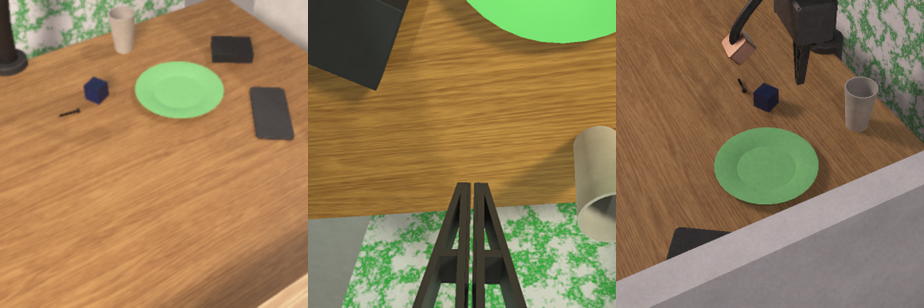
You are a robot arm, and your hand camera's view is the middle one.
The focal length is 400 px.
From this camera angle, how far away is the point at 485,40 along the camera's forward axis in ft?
1.12

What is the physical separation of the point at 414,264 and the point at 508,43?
46.3 centimetres

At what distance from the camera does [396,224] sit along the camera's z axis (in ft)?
2.50

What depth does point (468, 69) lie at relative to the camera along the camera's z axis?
1.181 feet

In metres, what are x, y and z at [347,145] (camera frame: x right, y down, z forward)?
(-0.124, -0.010, 0.431)

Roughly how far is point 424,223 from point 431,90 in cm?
42.3

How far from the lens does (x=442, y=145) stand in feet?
1.38

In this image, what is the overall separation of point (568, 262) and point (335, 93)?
1.463 ft

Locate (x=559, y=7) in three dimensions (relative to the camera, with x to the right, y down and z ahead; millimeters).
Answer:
(76, -114, 307)

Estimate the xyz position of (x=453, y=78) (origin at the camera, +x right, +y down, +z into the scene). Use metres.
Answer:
(-0.008, -0.070, 0.367)

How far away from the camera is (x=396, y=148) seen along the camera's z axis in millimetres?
429

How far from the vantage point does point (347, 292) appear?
2.192 feet

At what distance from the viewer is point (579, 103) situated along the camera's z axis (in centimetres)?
37.3

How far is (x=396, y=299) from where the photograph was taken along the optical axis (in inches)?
25.24

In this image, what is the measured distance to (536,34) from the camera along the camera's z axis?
0.32 metres
